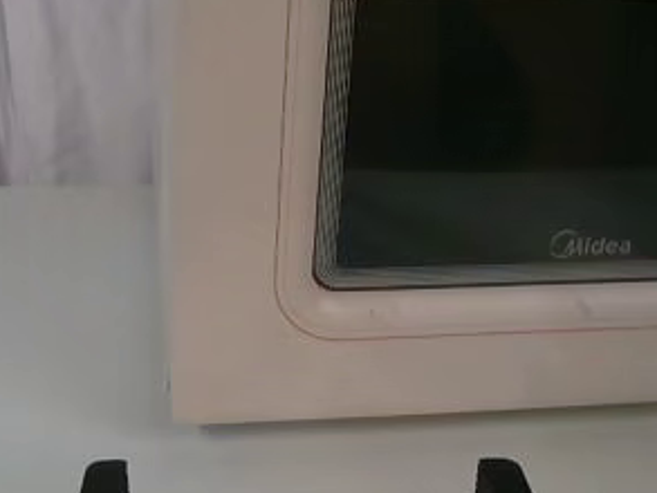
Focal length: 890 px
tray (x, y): not found
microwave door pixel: (570,106)
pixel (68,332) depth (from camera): 0.444 m
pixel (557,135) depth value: 0.339 m
